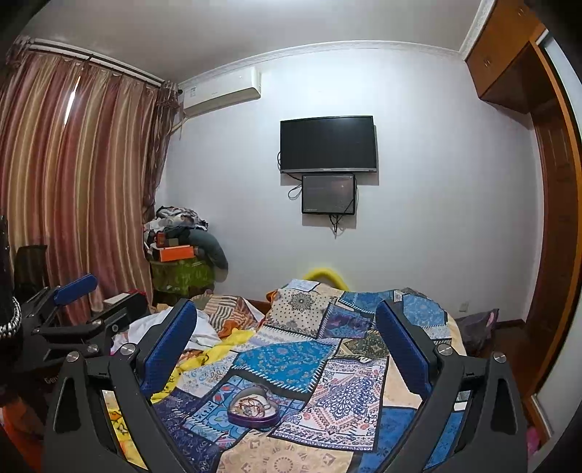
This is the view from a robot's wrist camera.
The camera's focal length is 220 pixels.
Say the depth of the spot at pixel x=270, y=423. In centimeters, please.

31.9 cm

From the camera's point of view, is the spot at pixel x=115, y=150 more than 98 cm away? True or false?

true

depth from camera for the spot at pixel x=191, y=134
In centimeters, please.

202.5 cm

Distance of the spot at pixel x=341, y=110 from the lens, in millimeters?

1526 mm

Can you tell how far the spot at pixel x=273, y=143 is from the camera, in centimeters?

174.6 cm

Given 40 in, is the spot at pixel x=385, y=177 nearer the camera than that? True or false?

false

